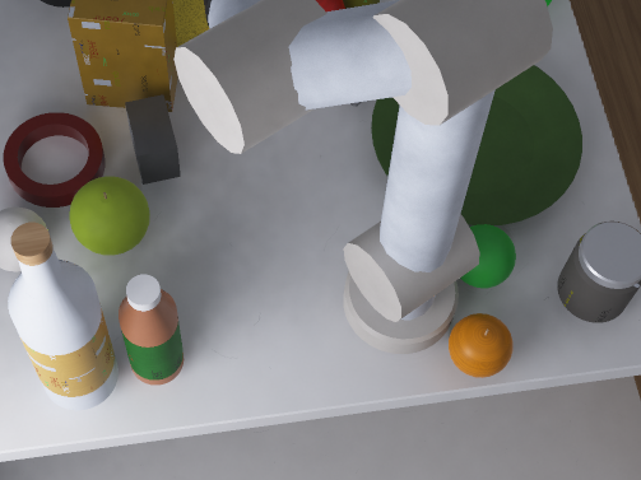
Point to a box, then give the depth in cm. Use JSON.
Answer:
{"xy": [124, 38], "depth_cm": 121.0}

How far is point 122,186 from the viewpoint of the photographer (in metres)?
1.202

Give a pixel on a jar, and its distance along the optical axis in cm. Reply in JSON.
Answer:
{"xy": [604, 271], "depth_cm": 115.6}

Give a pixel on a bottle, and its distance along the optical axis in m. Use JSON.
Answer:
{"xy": [151, 331], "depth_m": 1.069}

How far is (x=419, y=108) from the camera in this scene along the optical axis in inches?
33.02

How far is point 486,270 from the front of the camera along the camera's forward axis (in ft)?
3.934

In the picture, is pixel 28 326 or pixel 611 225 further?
pixel 611 225

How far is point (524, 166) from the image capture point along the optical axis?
4.316 feet

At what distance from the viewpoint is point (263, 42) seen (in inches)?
32.45

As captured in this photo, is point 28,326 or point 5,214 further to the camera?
point 5,214

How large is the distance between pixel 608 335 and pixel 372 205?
0.932ft

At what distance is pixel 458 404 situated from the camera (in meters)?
1.849

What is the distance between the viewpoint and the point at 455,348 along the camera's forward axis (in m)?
1.171

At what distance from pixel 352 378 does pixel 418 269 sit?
0.554ft

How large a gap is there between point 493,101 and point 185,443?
2.504ft

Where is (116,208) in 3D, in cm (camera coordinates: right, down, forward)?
(-20.6, -3.2, 118.7)

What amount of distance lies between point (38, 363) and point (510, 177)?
0.555 metres

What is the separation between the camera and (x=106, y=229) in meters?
1.186

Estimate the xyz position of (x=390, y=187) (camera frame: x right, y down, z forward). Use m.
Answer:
(0.060, -0.044, 1.004)
